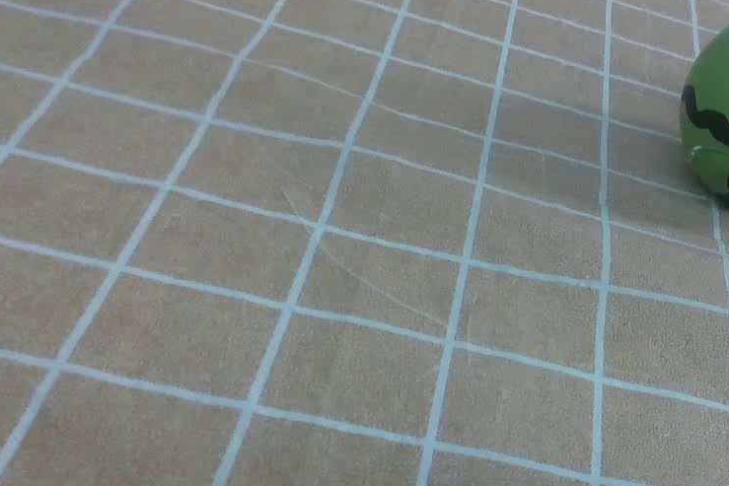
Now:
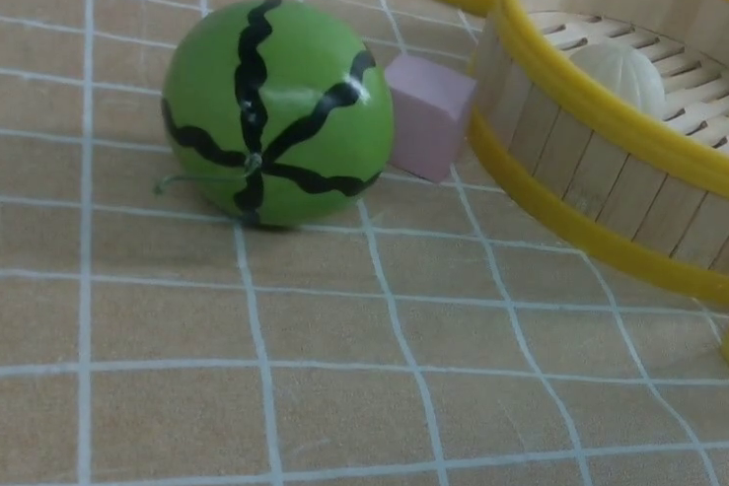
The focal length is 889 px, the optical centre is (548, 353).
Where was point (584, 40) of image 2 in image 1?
out of view
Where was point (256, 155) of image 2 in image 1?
out of view
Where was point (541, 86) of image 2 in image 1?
out of view
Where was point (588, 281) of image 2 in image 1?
out of view
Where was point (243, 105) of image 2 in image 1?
out of view
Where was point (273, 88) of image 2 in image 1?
out of view
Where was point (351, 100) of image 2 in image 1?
out of view
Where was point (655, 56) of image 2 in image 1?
out of view
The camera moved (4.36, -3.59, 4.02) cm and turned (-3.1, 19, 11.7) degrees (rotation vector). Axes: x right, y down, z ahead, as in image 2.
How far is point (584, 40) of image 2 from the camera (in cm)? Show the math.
In image 1: out of view, so can't triangulate
Depth ≈ 49.0 cm
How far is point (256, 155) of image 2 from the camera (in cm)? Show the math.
In image 1: out of view, so can't triangulate
Depth ≈ 30.0 cm
